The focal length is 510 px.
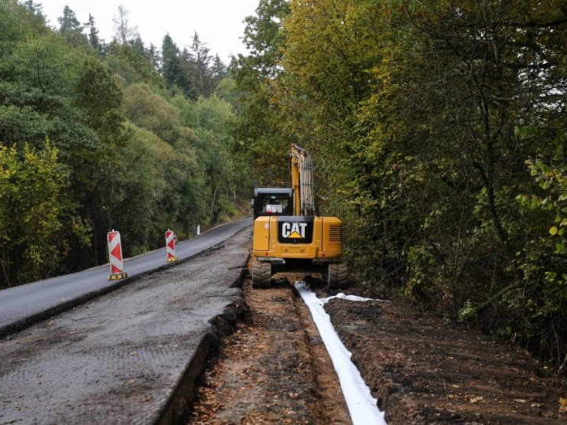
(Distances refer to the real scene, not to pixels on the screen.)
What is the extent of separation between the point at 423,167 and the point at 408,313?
2.51 metres

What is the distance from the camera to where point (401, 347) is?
6225 mm

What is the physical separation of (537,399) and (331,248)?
7.08m

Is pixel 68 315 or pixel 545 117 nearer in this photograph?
pixel 545 117

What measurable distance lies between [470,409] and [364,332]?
2.75m

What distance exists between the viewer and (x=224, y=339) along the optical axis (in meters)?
6.66

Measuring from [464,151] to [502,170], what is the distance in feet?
1.92

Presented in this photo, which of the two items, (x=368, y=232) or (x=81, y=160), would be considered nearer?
(x=368, y=232)

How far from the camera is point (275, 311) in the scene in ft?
29.6

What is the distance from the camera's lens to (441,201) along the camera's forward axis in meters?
8.07

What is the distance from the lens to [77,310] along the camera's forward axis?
9.11m

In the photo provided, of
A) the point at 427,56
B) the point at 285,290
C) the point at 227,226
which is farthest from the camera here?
the point at 227,226

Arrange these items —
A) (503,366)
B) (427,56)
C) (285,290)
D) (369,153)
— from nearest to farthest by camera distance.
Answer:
(503,366) < (427,56) < (369,153) < (285,290)

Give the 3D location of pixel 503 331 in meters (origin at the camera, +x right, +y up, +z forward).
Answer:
(3.10, -1.69, 7.26)

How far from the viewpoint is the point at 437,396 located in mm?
4542

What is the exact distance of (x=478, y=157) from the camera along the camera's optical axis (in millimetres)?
7102

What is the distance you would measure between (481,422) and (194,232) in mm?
48648

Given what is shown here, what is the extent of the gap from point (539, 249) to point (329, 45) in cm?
881

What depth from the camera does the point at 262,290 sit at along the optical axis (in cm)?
1177

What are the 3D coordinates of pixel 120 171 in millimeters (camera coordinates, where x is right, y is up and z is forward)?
(-10316, 2615, 31859)

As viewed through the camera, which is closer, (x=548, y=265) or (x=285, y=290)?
(x=548, y=265)

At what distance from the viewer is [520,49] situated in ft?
24.4

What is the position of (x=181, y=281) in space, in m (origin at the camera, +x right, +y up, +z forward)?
(-2.48, -1.68, 12.26)
